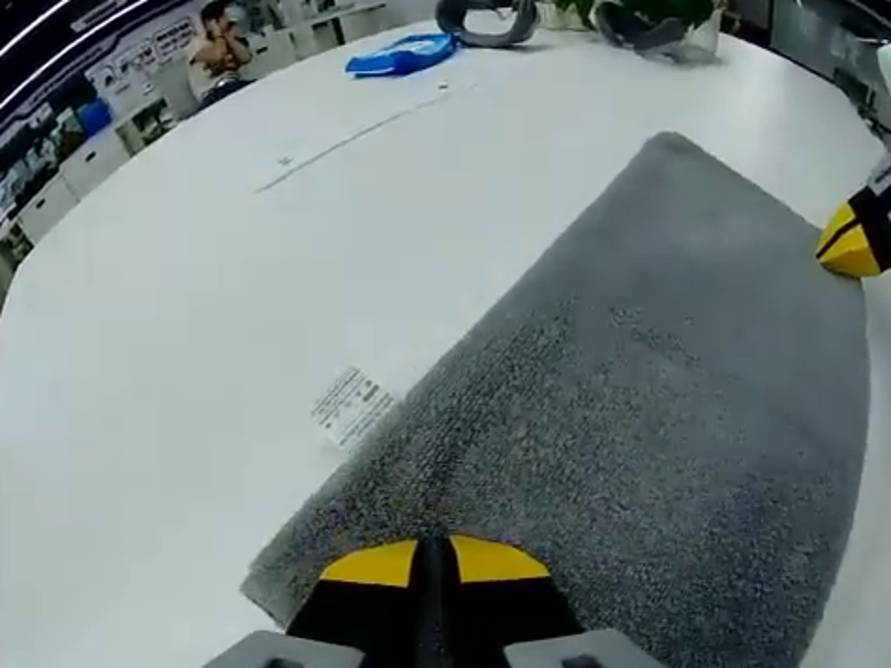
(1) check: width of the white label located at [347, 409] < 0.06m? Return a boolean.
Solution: True
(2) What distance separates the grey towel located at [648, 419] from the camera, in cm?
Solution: 12.3cm.
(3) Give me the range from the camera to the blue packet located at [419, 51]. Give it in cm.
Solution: 44.5cm.
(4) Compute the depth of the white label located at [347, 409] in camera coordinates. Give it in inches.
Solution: 5.6in.
